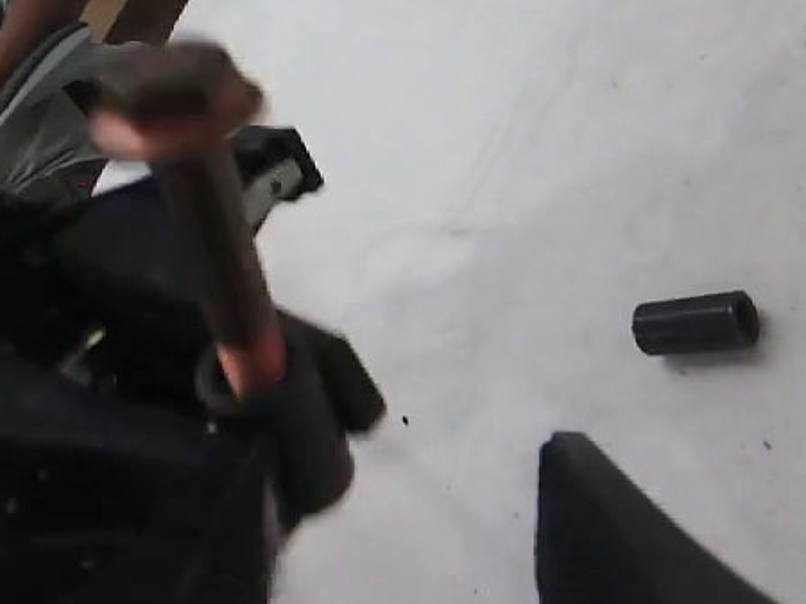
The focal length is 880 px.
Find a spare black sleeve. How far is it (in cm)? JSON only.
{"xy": [694, 323], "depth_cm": 26.6}
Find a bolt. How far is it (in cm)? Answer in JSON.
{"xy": [212, 224], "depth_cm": 12.0}
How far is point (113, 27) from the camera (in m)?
1.610
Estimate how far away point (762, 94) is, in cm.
29.2
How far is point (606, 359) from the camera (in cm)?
30.2
